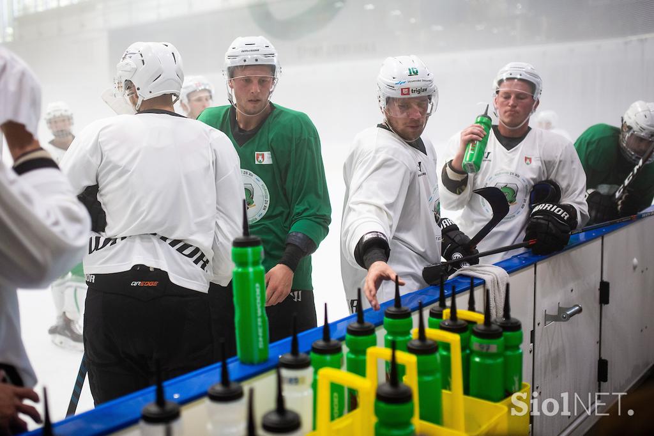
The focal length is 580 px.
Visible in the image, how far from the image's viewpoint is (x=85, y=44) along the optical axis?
22.0ft

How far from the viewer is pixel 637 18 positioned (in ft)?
16.4

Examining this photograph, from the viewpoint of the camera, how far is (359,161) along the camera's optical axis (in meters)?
1.81

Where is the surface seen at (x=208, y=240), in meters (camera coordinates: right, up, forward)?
(-0.31, -0.06, 1.54)

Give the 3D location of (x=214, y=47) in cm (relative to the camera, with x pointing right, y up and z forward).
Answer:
(-126, 192, 655)

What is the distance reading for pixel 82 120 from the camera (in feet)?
21.0

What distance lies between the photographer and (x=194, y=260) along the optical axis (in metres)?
1.54

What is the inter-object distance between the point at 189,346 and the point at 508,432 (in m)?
0.87

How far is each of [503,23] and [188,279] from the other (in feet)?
15.9

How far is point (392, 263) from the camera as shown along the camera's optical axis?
5.94 feet

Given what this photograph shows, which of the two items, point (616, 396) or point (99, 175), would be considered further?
point (616, 396)

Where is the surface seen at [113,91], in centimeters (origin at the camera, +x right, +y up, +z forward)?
(-63, 37, 171)

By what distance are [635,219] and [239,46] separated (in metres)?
1.95

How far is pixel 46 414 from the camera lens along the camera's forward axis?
2.22 ft

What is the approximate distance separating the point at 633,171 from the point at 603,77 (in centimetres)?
249

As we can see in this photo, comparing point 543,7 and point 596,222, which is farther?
point 543,7

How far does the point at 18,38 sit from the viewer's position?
6.71 meters

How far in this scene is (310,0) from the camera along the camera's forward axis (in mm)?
6242

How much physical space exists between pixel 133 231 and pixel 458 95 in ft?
16.0

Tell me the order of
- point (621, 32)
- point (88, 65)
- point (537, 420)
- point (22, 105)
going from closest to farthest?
1. point (22, 105)
2. point (537, 420)
3. point (621, 32)
4. point (88, 65)

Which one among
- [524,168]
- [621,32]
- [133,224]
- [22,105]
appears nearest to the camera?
[22,105]

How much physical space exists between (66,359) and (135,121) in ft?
7.85
